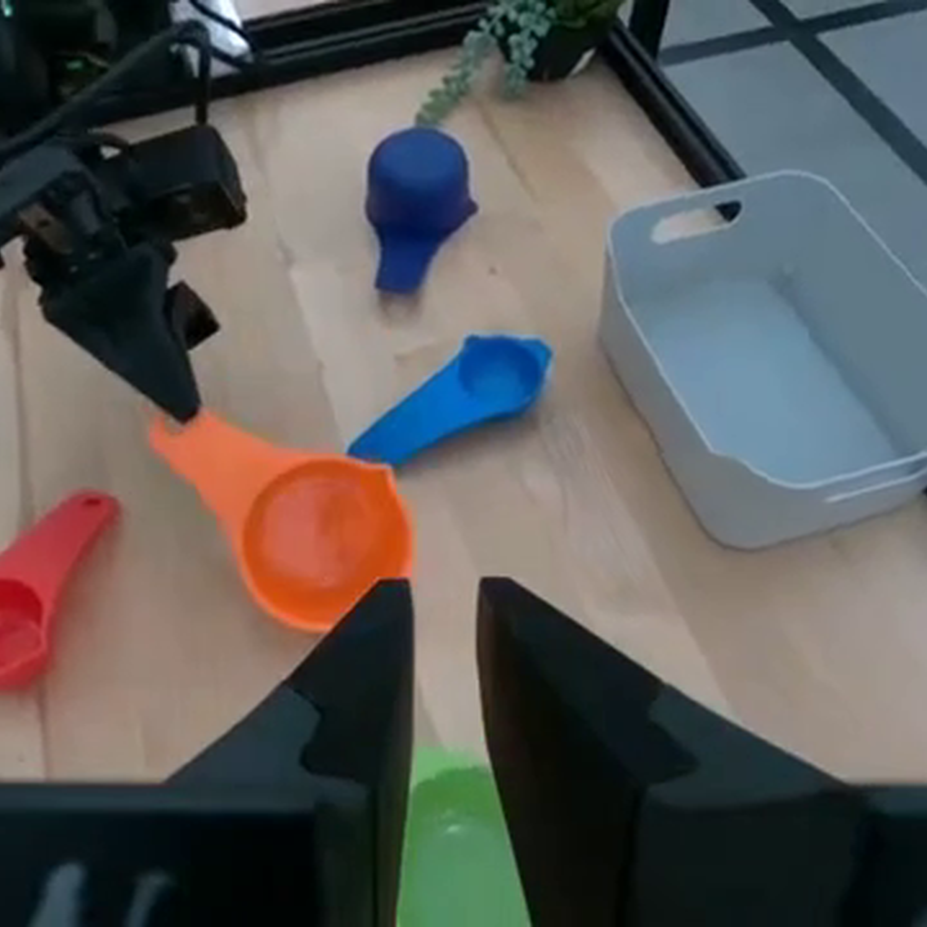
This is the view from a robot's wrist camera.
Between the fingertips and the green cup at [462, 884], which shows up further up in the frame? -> In the frame, the fingertips appear further up.
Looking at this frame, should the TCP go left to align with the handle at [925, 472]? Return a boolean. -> false
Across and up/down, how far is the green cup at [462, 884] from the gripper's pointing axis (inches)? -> In the gripper's own frame, pointing the fingers straight at the green cup at [462, 884] calls for a shift of 1.4 in right and 9.7 in down.
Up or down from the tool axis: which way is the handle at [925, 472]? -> In the gripper frame, pointing straight at the handle at [925, 472] requires the gripper to move down.
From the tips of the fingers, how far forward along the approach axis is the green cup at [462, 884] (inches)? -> I'd say 7.2 in.
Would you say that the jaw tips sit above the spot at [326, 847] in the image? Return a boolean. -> True.
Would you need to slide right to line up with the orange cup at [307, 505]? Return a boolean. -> false
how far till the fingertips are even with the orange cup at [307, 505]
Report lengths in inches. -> About 10.8 in, forward only.
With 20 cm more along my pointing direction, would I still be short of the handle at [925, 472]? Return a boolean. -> true
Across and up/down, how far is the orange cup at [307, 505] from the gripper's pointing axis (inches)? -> The gripper should go 1.4 in left and 4.0 in down.
